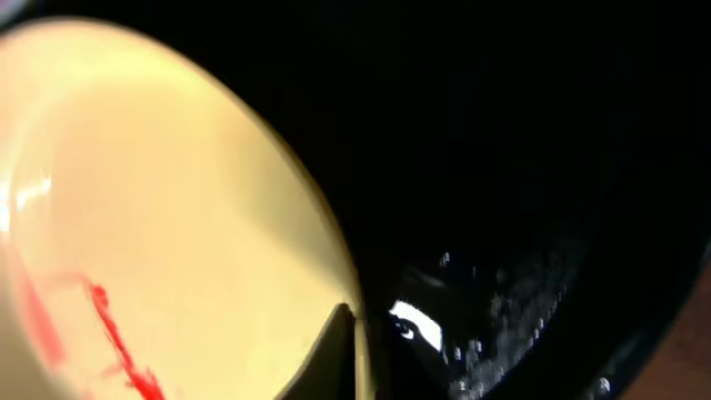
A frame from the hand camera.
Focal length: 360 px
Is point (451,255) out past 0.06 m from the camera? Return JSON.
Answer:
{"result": true}
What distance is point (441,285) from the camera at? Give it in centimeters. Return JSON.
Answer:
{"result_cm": 11.6}
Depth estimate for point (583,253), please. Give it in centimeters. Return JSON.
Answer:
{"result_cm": 10.4}
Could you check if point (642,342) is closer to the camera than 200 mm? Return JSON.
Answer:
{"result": true}
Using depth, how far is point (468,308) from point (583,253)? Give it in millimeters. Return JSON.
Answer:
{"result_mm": 37}
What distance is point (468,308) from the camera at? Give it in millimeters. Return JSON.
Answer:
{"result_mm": 115}
